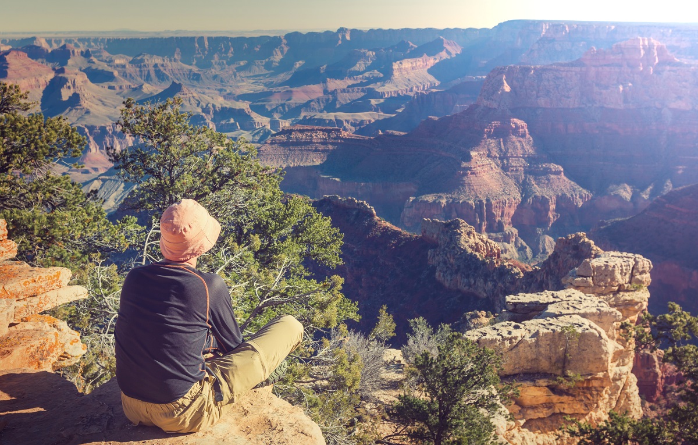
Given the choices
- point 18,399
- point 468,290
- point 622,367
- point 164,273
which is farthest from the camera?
point 468,290

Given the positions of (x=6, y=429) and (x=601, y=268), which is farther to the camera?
(x=601, y=268)

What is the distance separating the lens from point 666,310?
48.5 m

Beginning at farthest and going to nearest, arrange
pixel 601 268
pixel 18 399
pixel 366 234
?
1. pixel 366 234
2. pixel 601 268
3. pixel 18 399

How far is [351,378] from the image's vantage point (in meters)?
12.3

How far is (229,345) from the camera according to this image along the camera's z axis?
543 centimetres

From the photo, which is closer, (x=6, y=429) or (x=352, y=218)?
(x=6, y=429)

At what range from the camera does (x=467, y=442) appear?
992 centimetres

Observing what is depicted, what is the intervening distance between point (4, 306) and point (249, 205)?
9.15 metres

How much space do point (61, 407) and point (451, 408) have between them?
7.72m

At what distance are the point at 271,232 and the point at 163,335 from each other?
12.2 m

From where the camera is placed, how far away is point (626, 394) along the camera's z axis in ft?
46.5

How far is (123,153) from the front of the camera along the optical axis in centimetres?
1537

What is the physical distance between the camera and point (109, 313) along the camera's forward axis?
1013 centimetres

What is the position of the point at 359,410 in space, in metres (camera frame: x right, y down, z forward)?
(0.30, 5.50, 14.44)

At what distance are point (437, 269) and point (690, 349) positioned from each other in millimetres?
27209

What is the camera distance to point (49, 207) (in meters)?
14.5

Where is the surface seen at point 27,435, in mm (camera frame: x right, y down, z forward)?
(-3495, 2311, 5355)

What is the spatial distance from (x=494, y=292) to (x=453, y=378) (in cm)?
2495

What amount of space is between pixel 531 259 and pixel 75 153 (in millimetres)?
69045

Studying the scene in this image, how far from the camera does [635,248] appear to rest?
5931 cm

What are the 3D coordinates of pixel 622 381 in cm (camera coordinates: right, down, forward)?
(763, 444, 1379)
